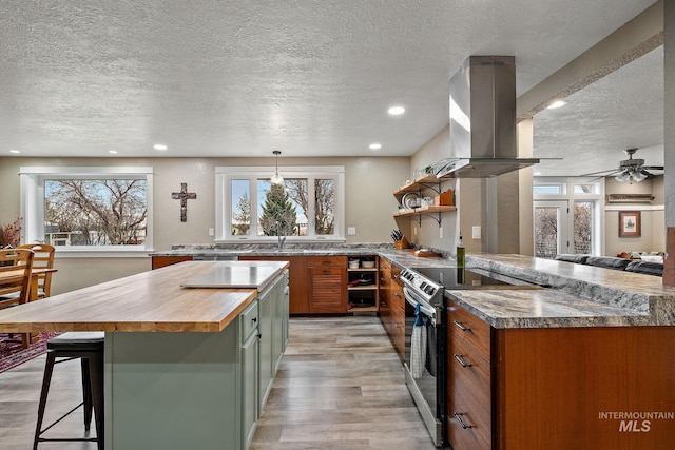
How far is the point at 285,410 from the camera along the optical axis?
220cm

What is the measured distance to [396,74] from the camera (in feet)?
7.68

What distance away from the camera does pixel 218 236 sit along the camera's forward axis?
5.17 metres

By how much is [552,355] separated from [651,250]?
342 inches

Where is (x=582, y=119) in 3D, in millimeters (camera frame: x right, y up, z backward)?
(2594, 1116, -3549)

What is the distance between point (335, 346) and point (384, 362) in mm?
580

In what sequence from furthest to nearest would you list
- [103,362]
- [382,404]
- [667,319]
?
[382,404], [103,362], [667,319]

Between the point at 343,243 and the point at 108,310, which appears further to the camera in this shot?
the point at 343,243

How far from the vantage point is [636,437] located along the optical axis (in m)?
1.26

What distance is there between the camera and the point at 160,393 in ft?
4.83

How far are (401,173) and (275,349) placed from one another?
11.4 ft

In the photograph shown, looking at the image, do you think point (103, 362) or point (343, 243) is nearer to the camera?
point (103, 362)

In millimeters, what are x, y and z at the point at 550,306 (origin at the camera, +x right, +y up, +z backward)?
(907, -347, -1432)

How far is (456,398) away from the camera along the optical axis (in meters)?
1.65

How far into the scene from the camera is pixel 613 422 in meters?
1.25

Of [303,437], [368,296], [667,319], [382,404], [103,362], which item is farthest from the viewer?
[368,296]

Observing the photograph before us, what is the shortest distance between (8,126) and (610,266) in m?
6.31

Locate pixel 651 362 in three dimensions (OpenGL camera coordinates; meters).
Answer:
(1.18, -0.51, -1.26)

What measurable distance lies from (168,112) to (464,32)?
102 inches

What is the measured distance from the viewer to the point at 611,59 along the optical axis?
1.86 m

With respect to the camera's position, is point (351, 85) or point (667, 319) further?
point (351, 85)

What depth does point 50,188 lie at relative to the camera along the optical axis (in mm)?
5277

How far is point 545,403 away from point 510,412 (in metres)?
0.14
